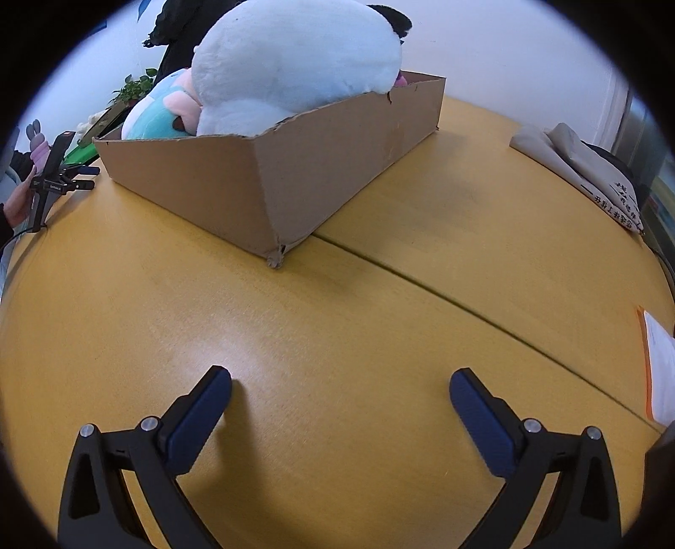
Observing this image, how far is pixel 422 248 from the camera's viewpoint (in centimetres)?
16.3

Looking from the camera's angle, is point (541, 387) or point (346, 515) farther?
point (541, 387)

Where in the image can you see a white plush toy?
(291, 67)

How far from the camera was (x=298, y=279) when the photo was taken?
0.149 meters

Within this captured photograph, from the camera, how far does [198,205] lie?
0.153 meters

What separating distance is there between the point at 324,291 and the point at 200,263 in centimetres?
8.9

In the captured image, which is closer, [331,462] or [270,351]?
[331,462]

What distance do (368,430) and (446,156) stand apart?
29.7 cm

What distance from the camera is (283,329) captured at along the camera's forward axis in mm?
129

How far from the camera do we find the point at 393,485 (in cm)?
8.4

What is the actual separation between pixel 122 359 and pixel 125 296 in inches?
2.05

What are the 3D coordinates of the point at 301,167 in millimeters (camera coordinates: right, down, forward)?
(-20, -67, 126)

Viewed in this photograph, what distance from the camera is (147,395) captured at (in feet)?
0.338

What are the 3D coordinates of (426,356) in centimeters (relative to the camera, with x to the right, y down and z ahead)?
(4.3, 3.1, 12.0)

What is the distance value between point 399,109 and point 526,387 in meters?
0.229

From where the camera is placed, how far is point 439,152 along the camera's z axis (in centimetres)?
26.7

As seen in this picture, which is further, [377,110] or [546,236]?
[546,236]

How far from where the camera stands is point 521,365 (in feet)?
0.371
